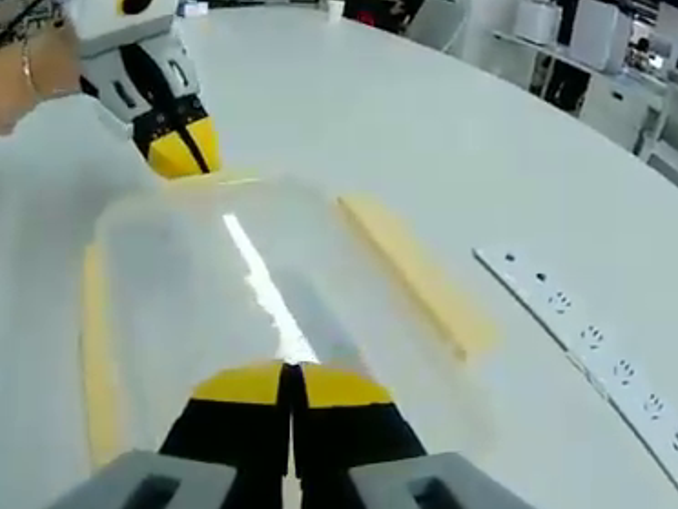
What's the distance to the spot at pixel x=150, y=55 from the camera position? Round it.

Somewhere near 22 centimeters.

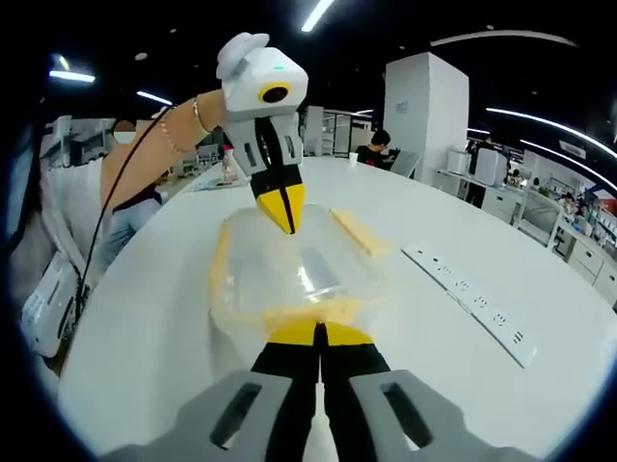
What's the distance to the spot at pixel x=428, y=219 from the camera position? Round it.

Somewhere near 50 centimeters.

